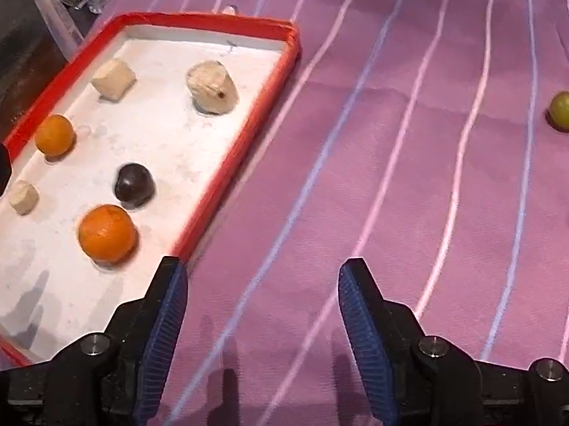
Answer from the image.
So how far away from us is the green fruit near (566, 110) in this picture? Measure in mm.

217mm

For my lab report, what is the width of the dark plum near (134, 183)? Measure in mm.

28mm

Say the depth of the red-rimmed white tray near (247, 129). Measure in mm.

252mm

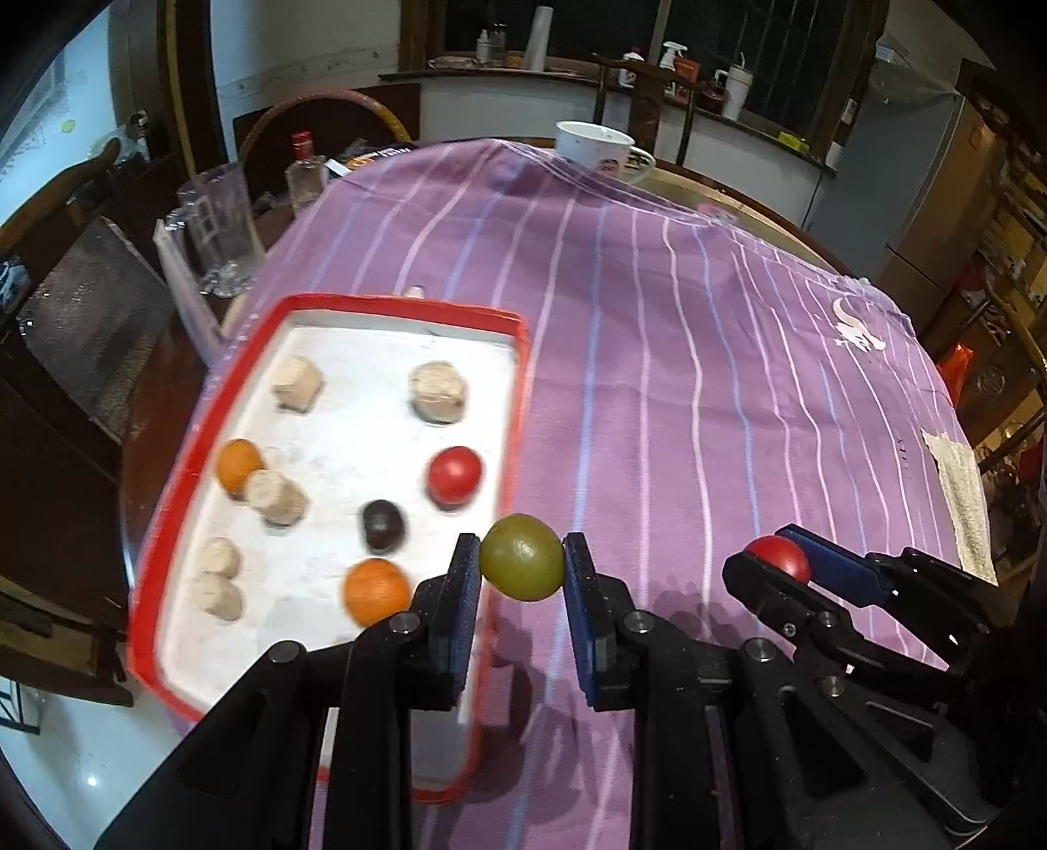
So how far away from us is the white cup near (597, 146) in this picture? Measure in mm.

384mm

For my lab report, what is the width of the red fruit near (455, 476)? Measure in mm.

30mm

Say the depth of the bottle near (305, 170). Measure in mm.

399mm

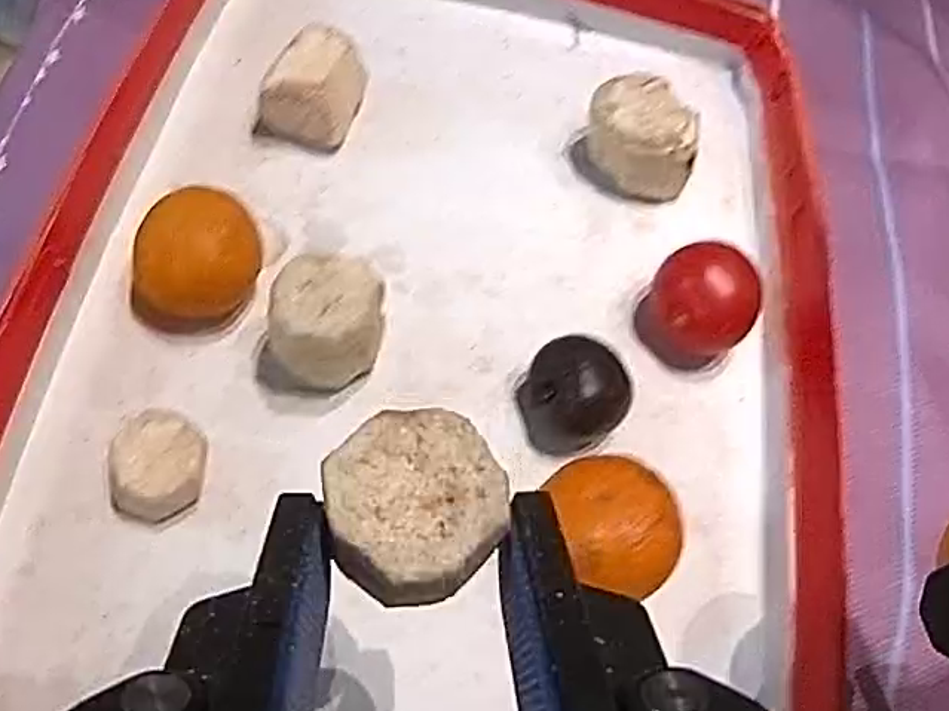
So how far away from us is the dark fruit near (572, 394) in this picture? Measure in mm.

216mm

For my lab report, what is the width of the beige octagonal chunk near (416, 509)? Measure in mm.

25mm

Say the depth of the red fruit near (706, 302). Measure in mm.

233mm

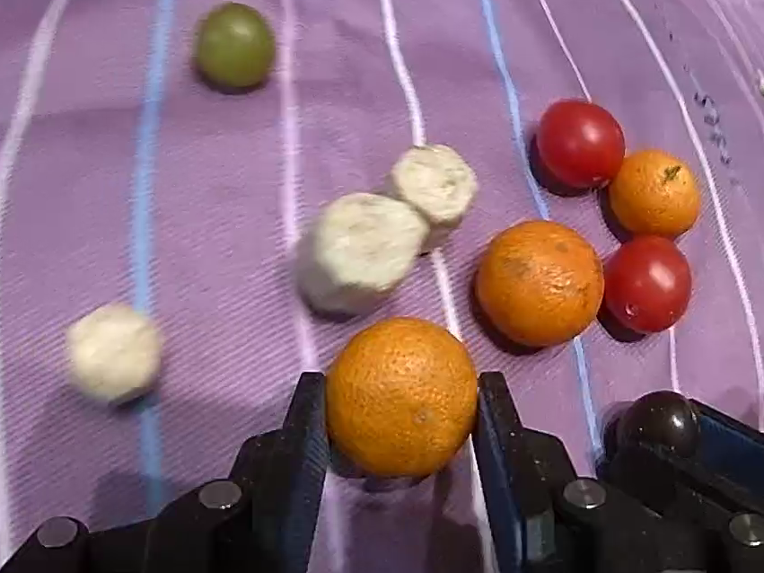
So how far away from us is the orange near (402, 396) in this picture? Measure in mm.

108mm

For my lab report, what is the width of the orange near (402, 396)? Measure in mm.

32mm

